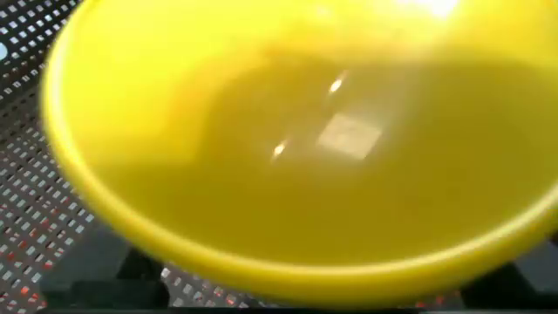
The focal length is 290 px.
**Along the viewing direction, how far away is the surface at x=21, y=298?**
201 millimetres

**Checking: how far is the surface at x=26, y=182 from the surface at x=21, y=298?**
94 millimetres

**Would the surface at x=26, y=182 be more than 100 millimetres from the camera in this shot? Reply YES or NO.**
YES

